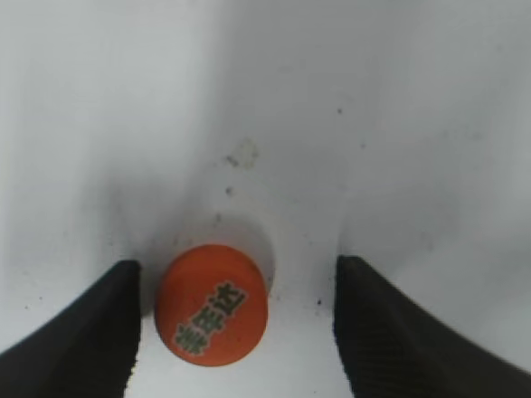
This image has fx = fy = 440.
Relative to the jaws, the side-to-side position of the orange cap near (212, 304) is 0.7 centimeters left.
